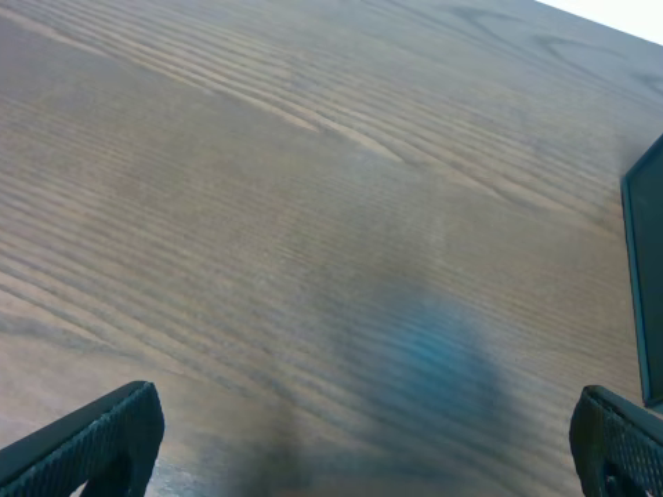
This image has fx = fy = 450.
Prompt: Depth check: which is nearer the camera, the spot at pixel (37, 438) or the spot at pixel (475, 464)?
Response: The spot at pixel (37, 438).

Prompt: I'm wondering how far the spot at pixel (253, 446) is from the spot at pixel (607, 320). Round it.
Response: Roughly 21 cm.

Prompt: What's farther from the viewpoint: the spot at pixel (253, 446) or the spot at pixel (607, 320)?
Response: The spot at pixel (607, 320).

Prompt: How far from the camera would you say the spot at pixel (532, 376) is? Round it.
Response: Roughly 22 cm.

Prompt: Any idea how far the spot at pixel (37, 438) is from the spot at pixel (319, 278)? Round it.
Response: Roughly 18 cm.

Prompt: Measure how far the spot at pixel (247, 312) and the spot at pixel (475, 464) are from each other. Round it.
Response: Roughly 13 cm.

